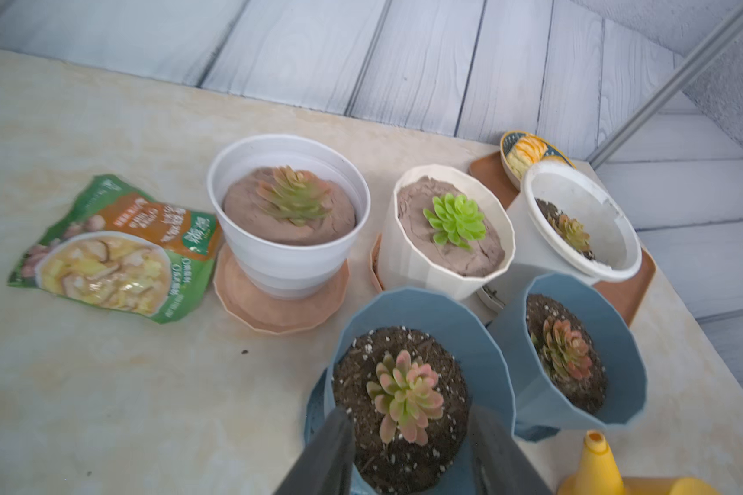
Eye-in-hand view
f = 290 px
Input: Which is nearer the gripper, the blue pot near (544, 407) or the pink-tipped succulent near (564, 349)?
Output: the blue pot
